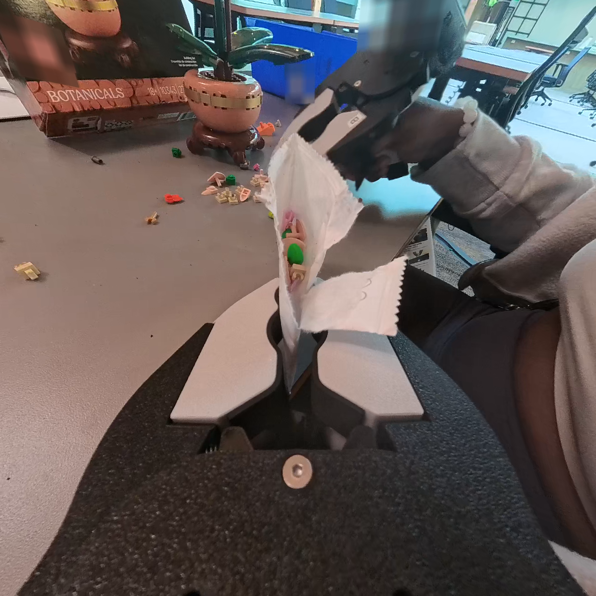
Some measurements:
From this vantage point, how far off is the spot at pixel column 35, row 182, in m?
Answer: around 0.220 m
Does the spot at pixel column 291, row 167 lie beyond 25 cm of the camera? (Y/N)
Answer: N
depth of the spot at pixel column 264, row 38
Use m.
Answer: around 0.285 m
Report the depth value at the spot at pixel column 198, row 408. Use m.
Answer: around 0.066 m
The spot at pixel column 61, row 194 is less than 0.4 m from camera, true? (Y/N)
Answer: Y
